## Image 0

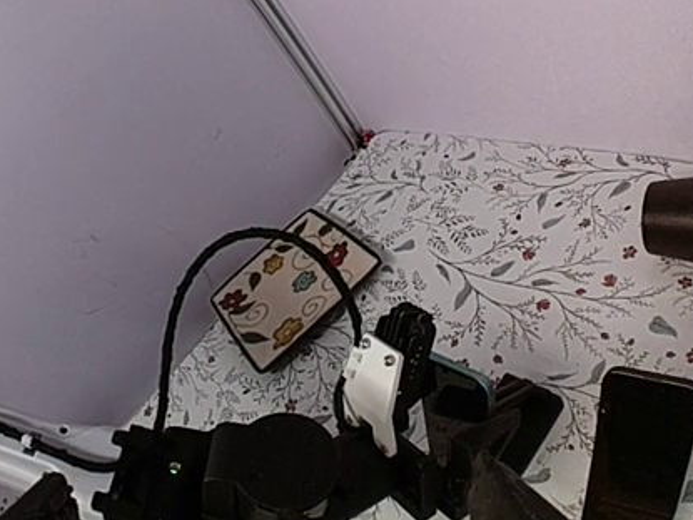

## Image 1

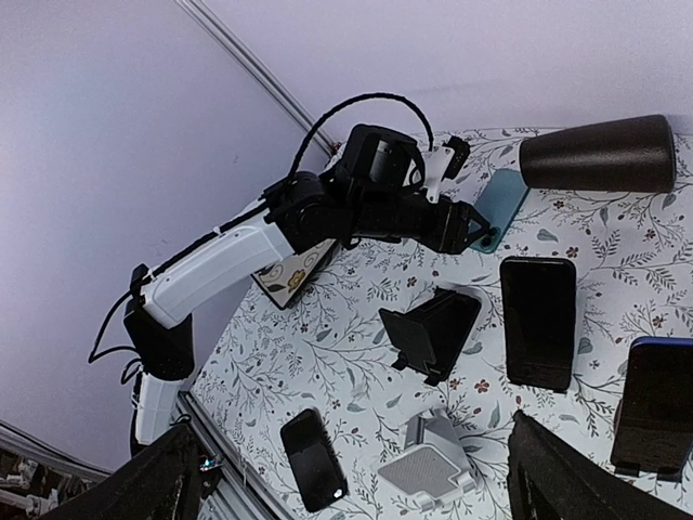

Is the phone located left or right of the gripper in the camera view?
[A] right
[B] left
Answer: [A]
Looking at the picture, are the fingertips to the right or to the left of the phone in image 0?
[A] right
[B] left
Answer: [B]
